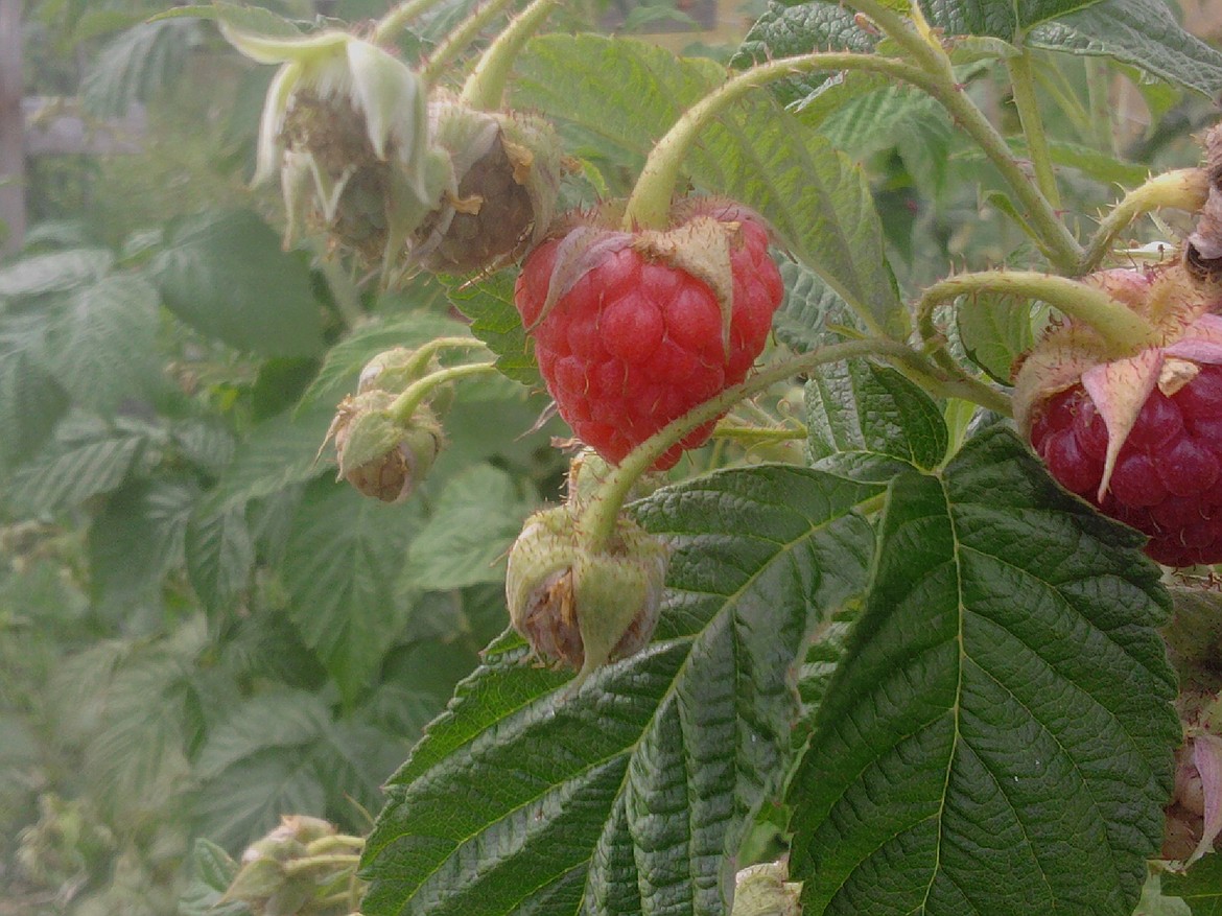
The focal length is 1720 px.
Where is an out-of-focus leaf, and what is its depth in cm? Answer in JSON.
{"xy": [347, 579], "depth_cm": 31.3}
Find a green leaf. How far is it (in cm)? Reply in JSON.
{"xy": [726, 157], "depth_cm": 14.5}
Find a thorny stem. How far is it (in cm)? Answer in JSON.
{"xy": [727, 399], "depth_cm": 12.8}
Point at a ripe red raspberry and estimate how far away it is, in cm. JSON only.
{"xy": [649, 322], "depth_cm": 12.7}
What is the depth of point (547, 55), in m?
0.151
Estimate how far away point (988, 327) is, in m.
0.144
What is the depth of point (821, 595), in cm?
13.6
